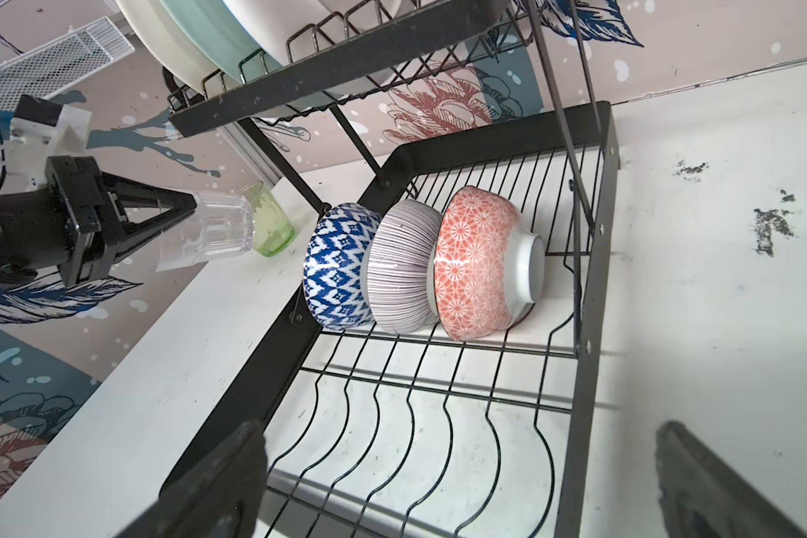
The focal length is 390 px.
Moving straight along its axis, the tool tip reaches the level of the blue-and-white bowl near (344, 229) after 25 centimeters.
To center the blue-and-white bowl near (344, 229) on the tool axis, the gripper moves 10 centimeters to the left and 8 centimeters down.
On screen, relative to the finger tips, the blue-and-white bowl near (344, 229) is higher.
